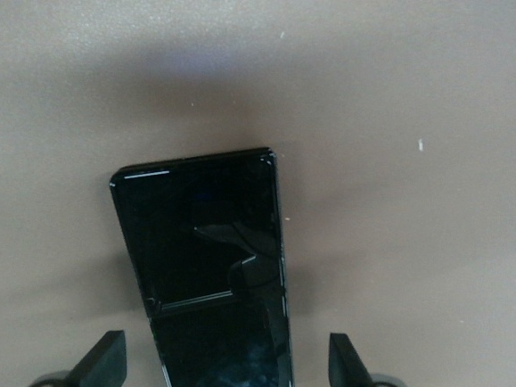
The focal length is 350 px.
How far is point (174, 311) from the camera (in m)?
0.173
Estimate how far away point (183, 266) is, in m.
0.163
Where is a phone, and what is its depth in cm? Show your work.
Position in the image: (200, 268)
Opposite edges: (142, 297), (284, 277)
Size in the image = sqrt((284 - 142)^2 + (297 - 277)^2) = 143 px
Real size: about 7.0 cm
Distance = focal length * real size / size in the image = 350 * 7.0 / 143 = 17.1 cm
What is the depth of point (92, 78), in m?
0.136
